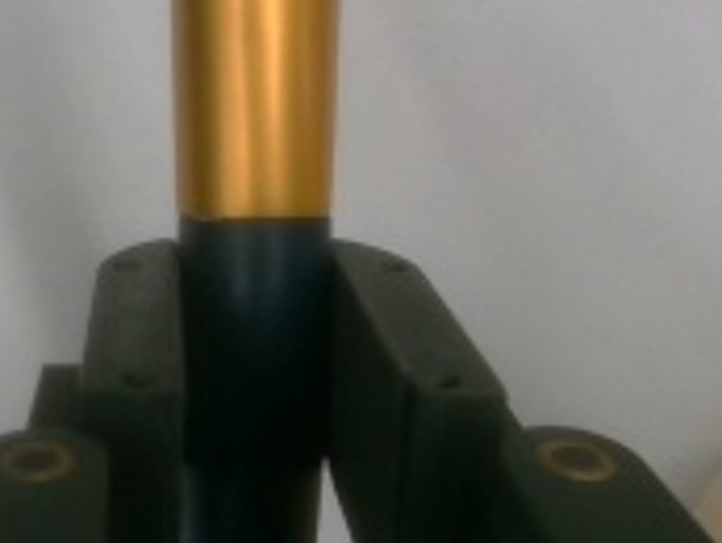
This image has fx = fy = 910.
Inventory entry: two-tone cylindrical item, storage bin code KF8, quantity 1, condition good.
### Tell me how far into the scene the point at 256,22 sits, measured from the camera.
7.8 centimeters

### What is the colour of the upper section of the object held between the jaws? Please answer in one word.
Gold

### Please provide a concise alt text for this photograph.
A dark gripper holds an upright cylindrical object with a shiny gold upper section and a black lower section.

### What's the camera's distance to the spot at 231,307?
8.3 centimeters

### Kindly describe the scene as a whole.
Two dark gripper jaws close around a slender, upright cylinder whose upper part is metallic gold and whose lower part is black. Brass-coloured rings are visible on the gripper at the lower left and lower right. The background is a plain, pale grey surface, slightly out of focus.

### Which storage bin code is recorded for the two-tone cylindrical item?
Bin code KF8

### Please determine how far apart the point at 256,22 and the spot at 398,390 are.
3.3 centimeters

